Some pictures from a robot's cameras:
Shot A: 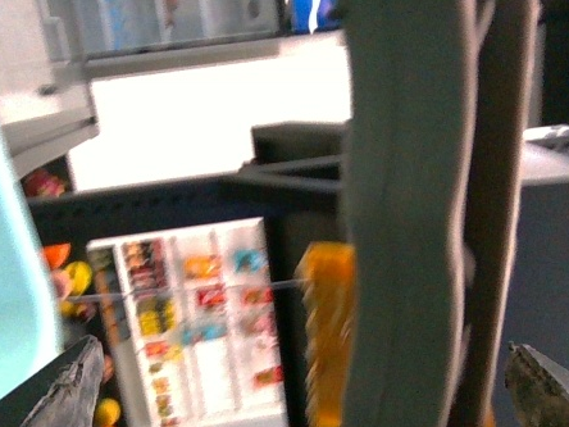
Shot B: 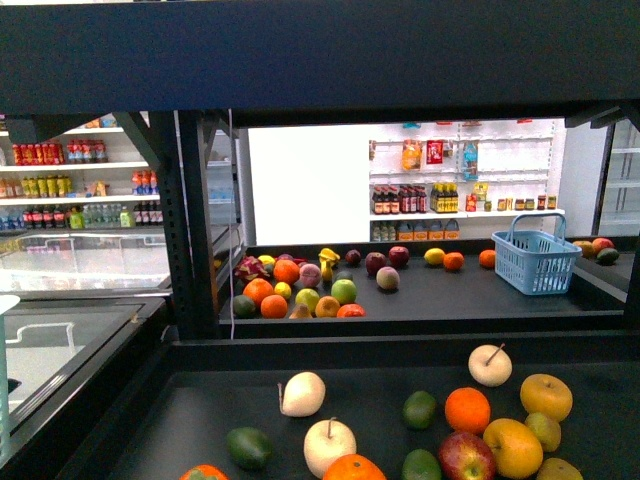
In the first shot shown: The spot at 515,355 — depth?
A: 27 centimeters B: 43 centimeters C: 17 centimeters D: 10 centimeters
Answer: D
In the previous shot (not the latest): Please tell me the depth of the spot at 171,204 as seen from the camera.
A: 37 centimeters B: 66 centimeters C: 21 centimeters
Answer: B
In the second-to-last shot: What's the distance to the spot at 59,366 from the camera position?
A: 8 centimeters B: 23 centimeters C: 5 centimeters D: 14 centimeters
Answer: A
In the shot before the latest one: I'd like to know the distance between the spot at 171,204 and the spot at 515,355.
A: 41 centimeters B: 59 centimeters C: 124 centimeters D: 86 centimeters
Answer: B
